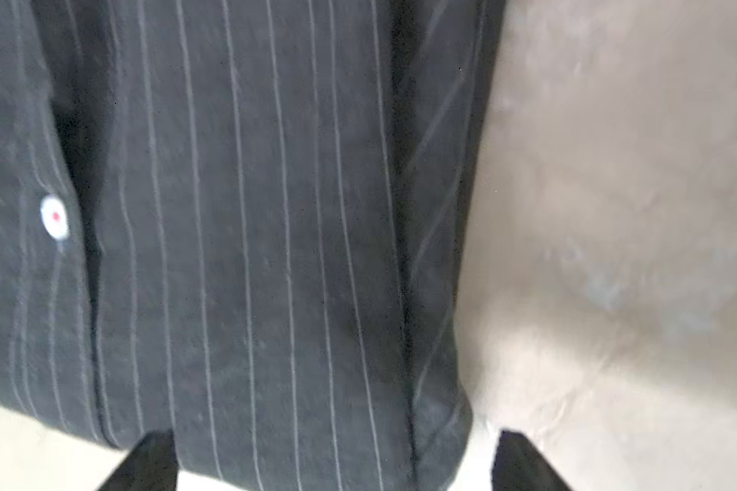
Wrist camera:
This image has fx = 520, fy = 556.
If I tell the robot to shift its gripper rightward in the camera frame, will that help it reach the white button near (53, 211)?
no
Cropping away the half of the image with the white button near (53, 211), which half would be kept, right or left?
right
